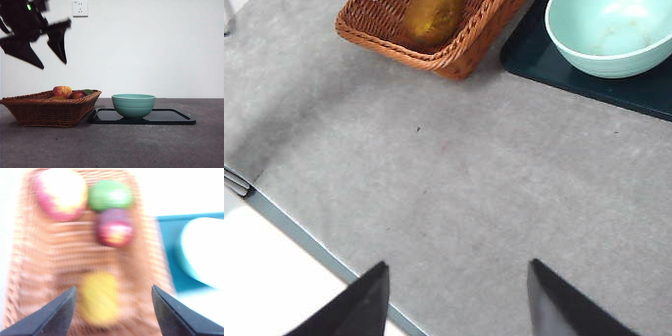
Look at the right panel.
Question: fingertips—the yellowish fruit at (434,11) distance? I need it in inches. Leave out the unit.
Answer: 15.4

